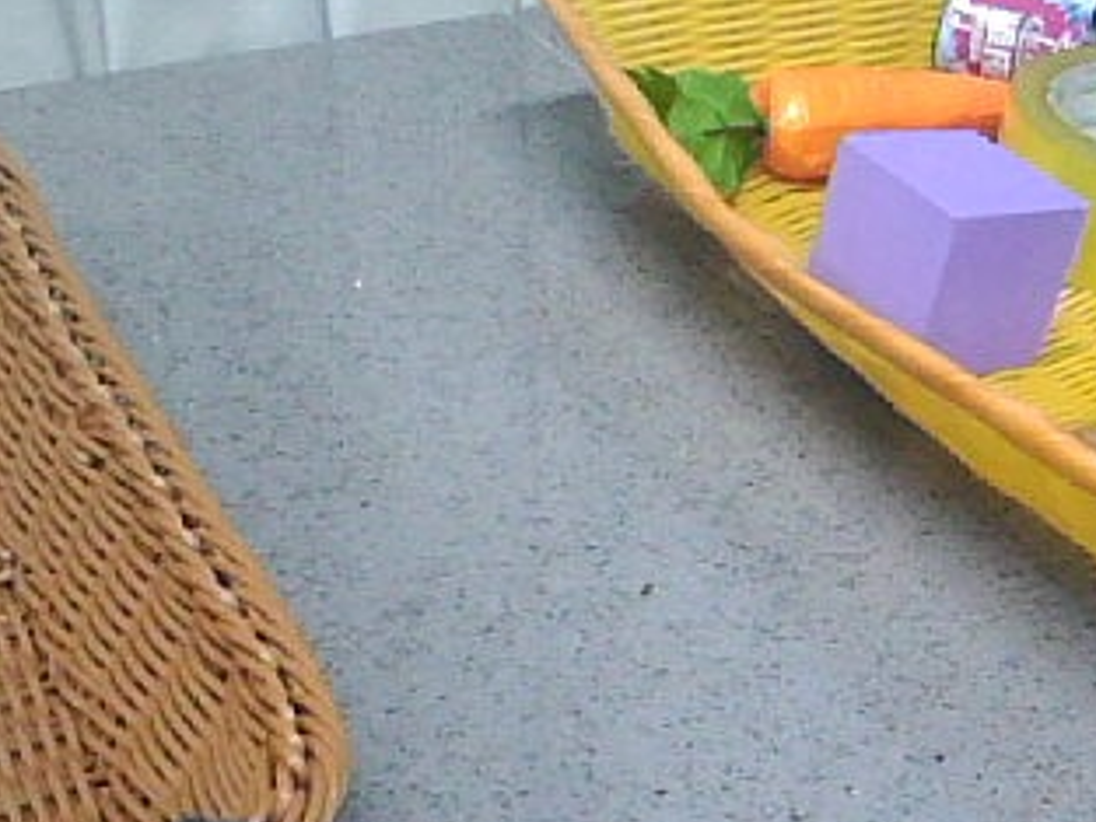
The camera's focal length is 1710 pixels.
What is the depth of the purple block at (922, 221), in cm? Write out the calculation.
Physical size ≈ 8.2 cm
Edge pixels: (836, 172), (1055, 297)
Size in pixels = √((1055 − 836)² + (297 − 172)²) = 252 px
Distance from the camera = focal length × physical size ÷ size in pixels = 1710 × 8.2 ÷ 252 = 55.6 cm
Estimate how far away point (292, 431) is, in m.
0.532
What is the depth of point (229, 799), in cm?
36.2
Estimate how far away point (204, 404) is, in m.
0.539
